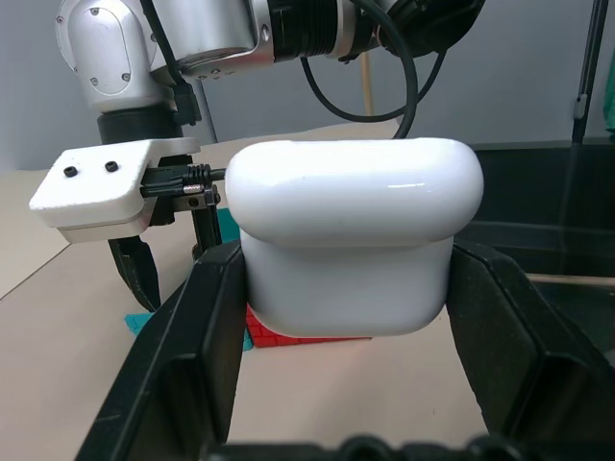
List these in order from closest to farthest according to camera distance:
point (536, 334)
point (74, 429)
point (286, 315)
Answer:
point (536, 334) → point (286, 315) → point (74, 429)

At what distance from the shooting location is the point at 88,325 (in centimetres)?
27.9

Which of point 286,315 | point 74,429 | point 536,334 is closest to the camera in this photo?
point 536,334

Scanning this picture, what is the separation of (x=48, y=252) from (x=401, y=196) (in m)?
0.47

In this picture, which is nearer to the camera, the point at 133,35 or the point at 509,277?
the point at 509,277

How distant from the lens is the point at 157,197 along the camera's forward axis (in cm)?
19.6

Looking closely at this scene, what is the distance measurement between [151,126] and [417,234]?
20.5cm

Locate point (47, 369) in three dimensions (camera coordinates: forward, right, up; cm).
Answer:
(24.4, -17.0, -9.0)

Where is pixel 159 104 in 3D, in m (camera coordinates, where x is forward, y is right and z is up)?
(0.231, -0.091, 0.079)

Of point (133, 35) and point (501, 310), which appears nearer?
point (501, 310)

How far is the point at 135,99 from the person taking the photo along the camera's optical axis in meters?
0.22

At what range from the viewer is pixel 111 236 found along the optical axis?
0.574 ft

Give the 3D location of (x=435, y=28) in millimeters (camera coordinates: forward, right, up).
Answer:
(253, 87, 139)

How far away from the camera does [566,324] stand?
0.202 ft

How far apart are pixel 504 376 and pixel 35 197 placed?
188mm

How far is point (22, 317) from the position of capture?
12.14 inches

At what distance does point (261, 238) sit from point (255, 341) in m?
0.16

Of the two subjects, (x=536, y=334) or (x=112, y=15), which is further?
(x=112, y=15)

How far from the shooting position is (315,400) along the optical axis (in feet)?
0.61

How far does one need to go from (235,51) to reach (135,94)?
2.52 inches

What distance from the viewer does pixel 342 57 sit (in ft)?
0.90

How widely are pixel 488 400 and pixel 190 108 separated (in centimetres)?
22.0

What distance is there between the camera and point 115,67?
0.21 m
